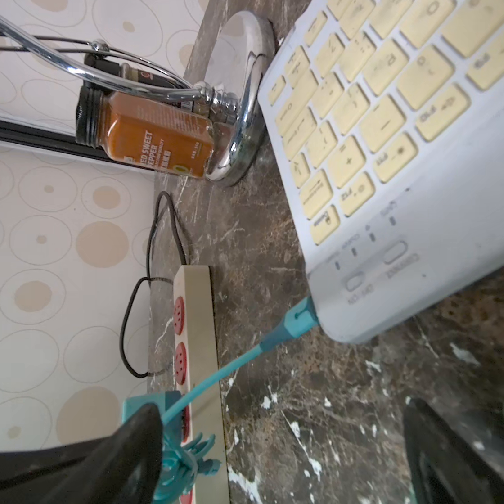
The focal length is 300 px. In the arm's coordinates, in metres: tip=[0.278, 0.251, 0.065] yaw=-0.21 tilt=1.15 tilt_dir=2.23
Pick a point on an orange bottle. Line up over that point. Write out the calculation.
Orange bottle: pixel (147, 134)
Going straight down, the gripper lands at: (401, 389)
Gap right in the image ~ -0.168 m
Gap up in the image ~ 0.156 m
Image right, in the arm's axes = (cos(yaw), sin(yaw)) = (cos(-0.21), sin(-0.21)) = (0.978, -0.208)
Image up, in the arm's axes = (-sin(yaw), cos(yaw)) = (0.208, 0.978)
Move = gap right * image right + gap up * image up = -0.168 * (0.978, -0.208) + 0.156 * (0.208, 0.978) = (-0.132, 0.188) m
Goal = tip + move = (0.278, 0.251) + (-0.132, 0.188) = (0.146, 0.439) m
Length of the move = sqrt((-0.132)**2 + 0.188**2) = 0.230 m
Lined up before moving (within 0.02 m)? 0.230 >= 0.02, so no
